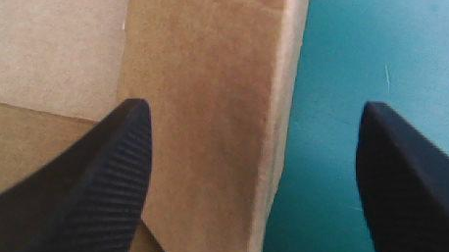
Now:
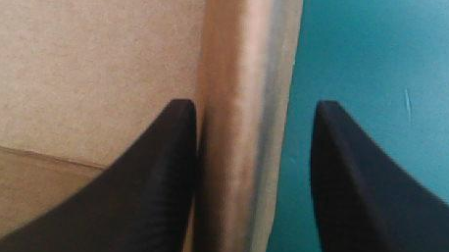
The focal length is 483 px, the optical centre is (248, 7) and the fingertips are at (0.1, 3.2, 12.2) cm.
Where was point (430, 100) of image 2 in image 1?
[404, 75]
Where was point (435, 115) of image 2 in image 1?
[408, 86]
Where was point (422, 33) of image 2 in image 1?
[396, 23]
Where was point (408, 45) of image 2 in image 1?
[385, 32]
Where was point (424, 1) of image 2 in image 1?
out of view
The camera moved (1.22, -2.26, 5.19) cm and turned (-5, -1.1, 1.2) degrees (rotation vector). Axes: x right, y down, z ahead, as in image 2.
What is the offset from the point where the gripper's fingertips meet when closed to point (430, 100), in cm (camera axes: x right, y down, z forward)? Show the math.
Match in image 1: (404, 75)
Lens distortion: small
Corrected for the turn = (404, 75) rotated by (5, 1.1, -1.2) degrees = (414, 29)
Parallax in y = 29 - 100 = -71 px
Pixels from centre = 29 - 7 = 22 px
Depth = (focal length * move down - pixels from centre * move ahead) / parallax = (483 * (-2.26) - 22 * 5.19) / (-71) = (-1091.58 - 114.18) / (-71) = -1205.76 / (-71) = 17.0 cm
Right of the camera = (x - centre x) * depth / focal length = (430 - 248) * 17.0 / 483 = 6.4 cm
Down from the camera = (y - centre y) * depth / focal length = (100 - 7) * 17.0 / 483 = 3.3 cm
From the fingertips = (right, down, depth) - fingertips = (6.4, 3.3, 17.0) - (0.1, 3.2, 12.2) = (6.3, 0.1, 4.8) cm
Between the fingers? no
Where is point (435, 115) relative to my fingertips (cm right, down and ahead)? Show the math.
Match in image 1: (408, 86)
Lens distortion: small
Corrected for the turn = (408, 86) rotated by (5, 1.1, -1.2) degrees = (418, 40)
Parallax in y = 40 - 115 = -75 px
Pixels from centre = 40 - 7 = 33 px
Depth = (focal length * move down - pixels from centre * move ahead) / parallax = (483 * (-2.26) - 33 * 5.19) / (-75) = (-1091.58 - 171.27) / (-75) = -1262.85 / (-75) = 16.8 cm
Right of the camera = (x - centre x) * depth / focal length = (435 - 248) * 16.8 / 483 = 6.5 cm
Down from the camera = (y - centre y) * depth / focal length = (115 - 7) * 16.8 / 483 = 3.8 cm
From the fingertips = (right, down, depth) - fingertips = (6.5, 3.8, 16.8) - (0.1, 3.2, 12.2) = (6.4, 0.6, 4.6) cm
Between the fingers? no
